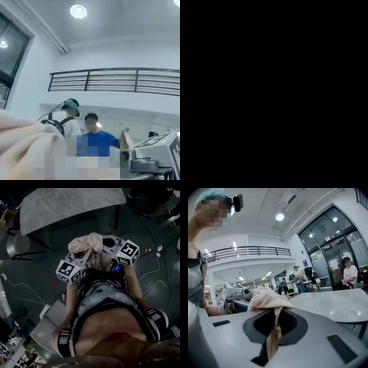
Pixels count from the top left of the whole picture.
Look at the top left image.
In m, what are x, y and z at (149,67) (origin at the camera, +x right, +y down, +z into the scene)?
(1.657, -0.689, 3.836)

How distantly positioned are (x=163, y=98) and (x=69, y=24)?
11.810ft

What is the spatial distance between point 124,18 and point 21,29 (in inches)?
126.47

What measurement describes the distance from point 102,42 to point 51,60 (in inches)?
76.25

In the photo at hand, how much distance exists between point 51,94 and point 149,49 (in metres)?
3.423

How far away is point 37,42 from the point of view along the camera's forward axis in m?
4.487

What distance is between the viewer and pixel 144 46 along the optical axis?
4241mm

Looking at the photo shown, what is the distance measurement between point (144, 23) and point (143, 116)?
9.017 ft

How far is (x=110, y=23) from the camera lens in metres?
4.254

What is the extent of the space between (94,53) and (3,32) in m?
2.953

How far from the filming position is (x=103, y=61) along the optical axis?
4.454 metres

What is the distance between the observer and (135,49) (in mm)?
4273

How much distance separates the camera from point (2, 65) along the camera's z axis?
352.5cm

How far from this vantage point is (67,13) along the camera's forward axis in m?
4.096

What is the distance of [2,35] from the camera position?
354.1 centimetres

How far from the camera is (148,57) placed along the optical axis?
3998 millimetres

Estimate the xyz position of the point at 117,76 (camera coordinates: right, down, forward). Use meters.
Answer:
(0.803, -0.415, 4.015)

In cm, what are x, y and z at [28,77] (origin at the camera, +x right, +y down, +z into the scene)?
(-192.6, -47.2, 403.1)

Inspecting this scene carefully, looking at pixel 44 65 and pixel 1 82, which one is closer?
pixel 1 82

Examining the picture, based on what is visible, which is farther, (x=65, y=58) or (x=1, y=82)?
(x=65, y=58)
